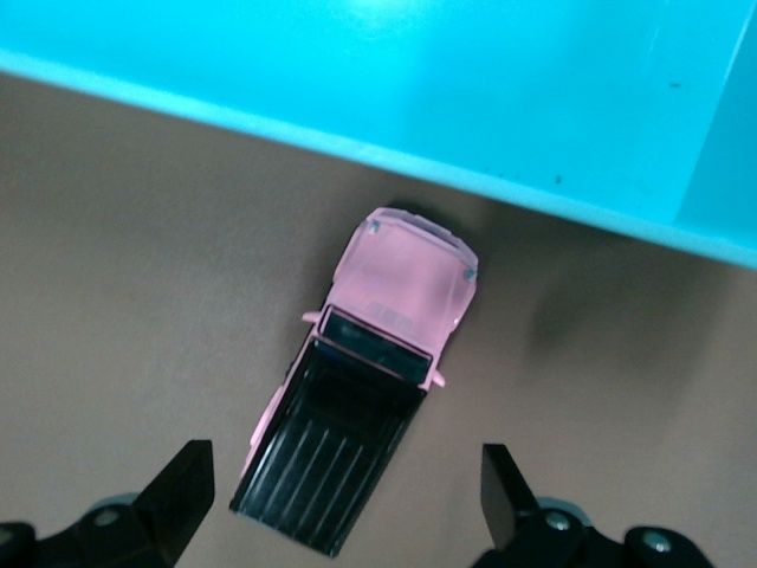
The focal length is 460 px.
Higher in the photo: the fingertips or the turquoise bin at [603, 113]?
The turquoise bin at [603, 113].

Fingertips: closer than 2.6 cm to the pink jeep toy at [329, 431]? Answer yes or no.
Yes.

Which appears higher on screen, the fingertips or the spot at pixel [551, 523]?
The fingertips.

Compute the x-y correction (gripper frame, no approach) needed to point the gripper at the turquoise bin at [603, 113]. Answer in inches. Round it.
Right by 4 in / up by 5 in.

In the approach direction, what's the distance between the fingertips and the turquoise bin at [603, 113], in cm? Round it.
3 cm.

